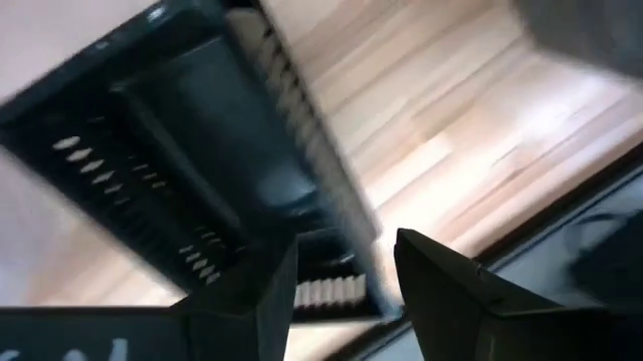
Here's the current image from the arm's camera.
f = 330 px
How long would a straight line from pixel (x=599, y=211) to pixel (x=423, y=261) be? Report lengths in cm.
34.2
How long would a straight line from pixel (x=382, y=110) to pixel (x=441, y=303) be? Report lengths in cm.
17.6
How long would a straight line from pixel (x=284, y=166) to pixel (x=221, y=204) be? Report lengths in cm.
5.1
